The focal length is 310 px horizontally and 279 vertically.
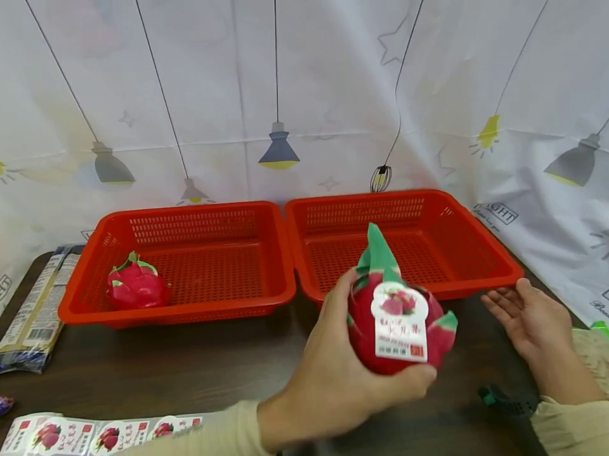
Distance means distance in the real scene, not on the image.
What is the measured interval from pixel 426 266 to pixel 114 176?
630 millimetres

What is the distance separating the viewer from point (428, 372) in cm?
24.5

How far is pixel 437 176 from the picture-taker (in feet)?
2.19

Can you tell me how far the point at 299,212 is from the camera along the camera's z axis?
61.7 cm

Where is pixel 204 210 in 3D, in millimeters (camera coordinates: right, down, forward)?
(-209, -41, 636)

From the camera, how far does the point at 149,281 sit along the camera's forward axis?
0.49 meters

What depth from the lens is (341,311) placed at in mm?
269

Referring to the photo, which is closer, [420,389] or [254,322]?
[420,389]

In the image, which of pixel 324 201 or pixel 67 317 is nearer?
pixel 67 317

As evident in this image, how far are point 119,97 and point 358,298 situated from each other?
1.534 ft

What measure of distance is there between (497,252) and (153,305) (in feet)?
1.86

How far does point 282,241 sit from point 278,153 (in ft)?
0.57

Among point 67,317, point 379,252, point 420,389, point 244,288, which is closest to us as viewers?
point 420,389

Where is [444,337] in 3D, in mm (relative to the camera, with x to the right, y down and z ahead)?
(110, 97, 260)

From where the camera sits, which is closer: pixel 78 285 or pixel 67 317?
pixel 67 317

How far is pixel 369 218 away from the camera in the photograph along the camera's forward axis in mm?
691

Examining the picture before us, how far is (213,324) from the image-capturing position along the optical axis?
0.54 meters

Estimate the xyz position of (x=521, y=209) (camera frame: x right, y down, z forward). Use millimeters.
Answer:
(442, -42, 687)

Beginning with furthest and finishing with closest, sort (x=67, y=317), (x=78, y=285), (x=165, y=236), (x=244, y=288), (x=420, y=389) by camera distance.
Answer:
1. (x=165, y=236)
2. (x=244, y=288)
3. (x=78, y=285)
4. (x=67, y=317)
5. (x=420, y=389)

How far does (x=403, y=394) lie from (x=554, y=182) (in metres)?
0.56

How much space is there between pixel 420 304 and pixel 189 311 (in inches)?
12.76

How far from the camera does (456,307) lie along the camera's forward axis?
594mm

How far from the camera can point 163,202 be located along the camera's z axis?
607 mm
